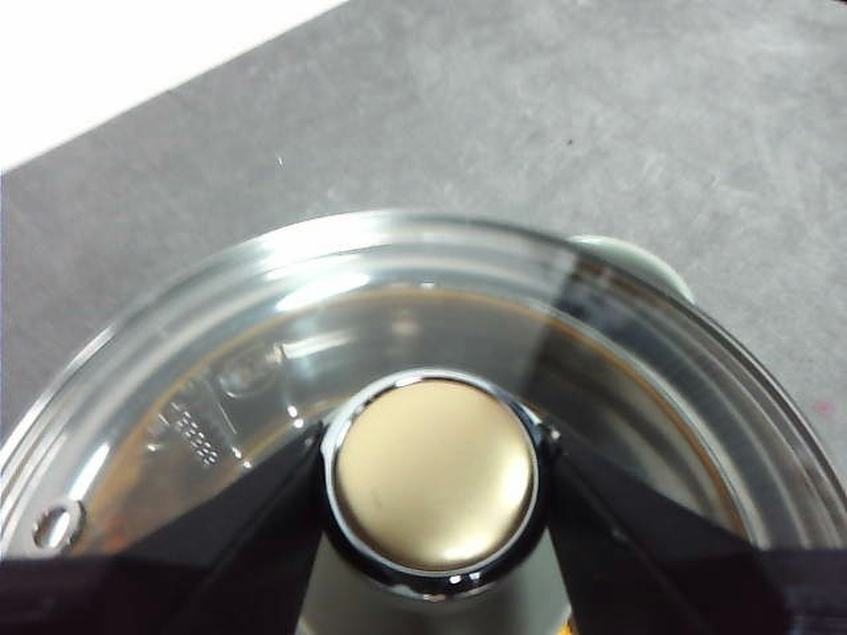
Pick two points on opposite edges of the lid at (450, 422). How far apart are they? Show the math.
Physical span ≈ 22.3 cm
Edges: (21, 422), (803, 422)
Apparent span = 803 − 21 = 782 px
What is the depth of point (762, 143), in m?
0.479
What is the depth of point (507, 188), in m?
0.447
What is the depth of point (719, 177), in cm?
45.6
